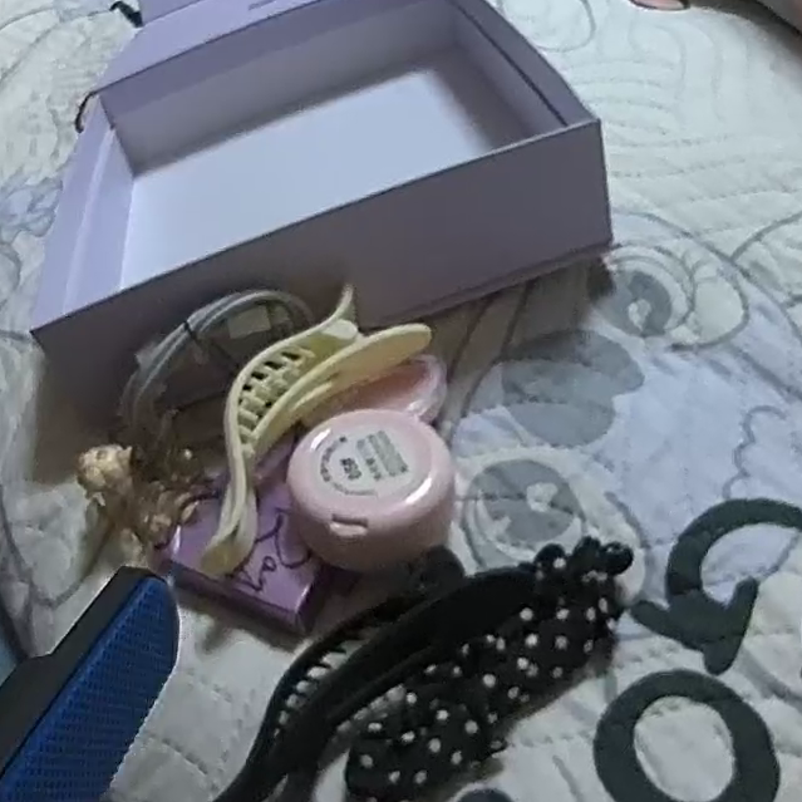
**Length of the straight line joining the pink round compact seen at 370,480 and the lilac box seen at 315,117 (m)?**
approx. 0.270 metres

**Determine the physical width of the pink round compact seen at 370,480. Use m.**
approx. 0.047 metres

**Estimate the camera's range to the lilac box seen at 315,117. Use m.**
approx. 0.416 metres

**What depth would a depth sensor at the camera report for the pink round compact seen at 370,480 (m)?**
approx. 0.215 metres

